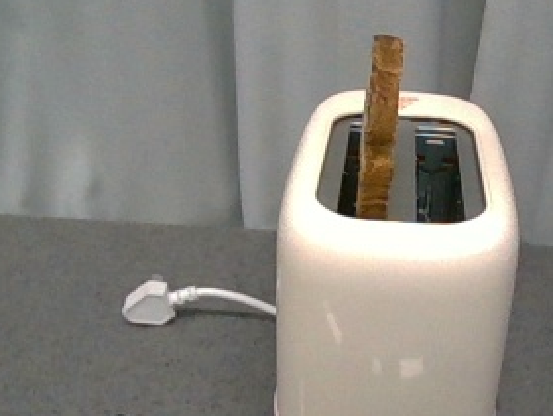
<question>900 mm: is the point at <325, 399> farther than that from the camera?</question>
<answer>no</answer>
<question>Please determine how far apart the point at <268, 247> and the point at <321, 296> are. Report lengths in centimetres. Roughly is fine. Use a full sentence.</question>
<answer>The straight-line distance between the point at <268, 247> and the point at <321, 296> is 30 cm.</answer>
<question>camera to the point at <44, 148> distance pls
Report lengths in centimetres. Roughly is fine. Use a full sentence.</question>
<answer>In this image, the depth of the point at <44, 148> is roughly 74 cm.</answer>
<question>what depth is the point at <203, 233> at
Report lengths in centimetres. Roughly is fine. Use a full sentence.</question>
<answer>In camera coordinates, the point at <203, 233> has a depth of 72 cm.</answer>
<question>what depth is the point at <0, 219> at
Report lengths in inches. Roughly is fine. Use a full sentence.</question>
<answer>Looking through the camera, the point at <0, 219> is about 29 in away.</answer>
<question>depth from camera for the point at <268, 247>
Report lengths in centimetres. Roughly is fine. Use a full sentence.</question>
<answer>The depth of the point at <268, 247> is 69 cm.</answer>
